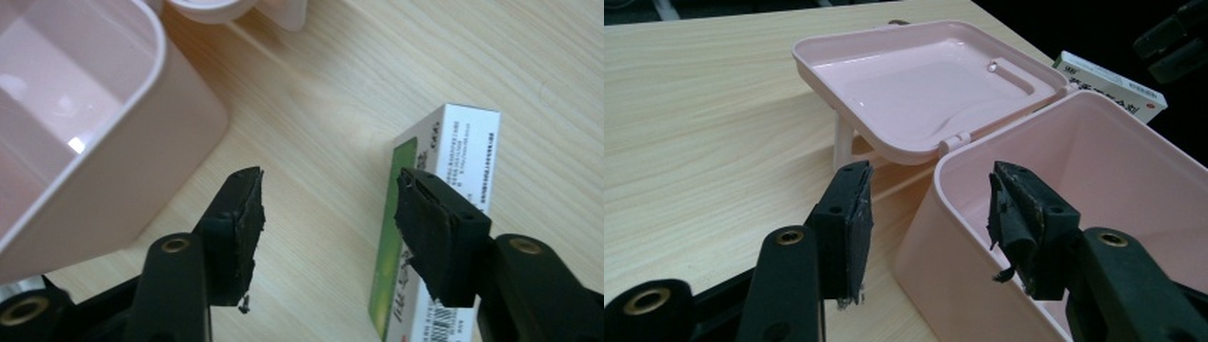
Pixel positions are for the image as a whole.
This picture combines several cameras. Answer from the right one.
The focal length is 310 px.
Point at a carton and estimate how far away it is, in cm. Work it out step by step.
Location: (1112, 84)
Opposite edges: (1055, 59), (1160, 111)
Size in the image = √((1160 − 1055)² + (111 − 59)²) = 117 px
Actual size ≈ 14.5 cm
Distance from the camera = focal length × actual size ÷ size in the image = 310 × 14.5 ÷ 117 = 38.4 cm
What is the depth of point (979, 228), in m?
0.31
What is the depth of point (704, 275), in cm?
22.2
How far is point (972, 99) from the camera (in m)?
0.28
